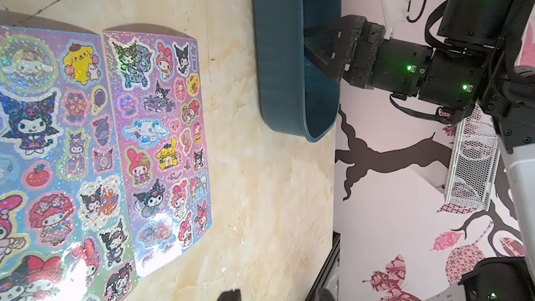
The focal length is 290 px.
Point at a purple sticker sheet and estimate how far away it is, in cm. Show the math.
Pixel: (150, 63)
Opposite edges: (148, 34), (178, 255)
Size in the image = √((178 - 148)² + (255 - 34)²) = 223 px
Actual size ≈ 16.7 cm
Depth = focal length · actual size / size in the image = 290 · 16.7 / 223 = 21.7 cm
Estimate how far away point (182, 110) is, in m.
0.236
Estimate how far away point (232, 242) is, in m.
0.332
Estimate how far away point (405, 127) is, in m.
0.716
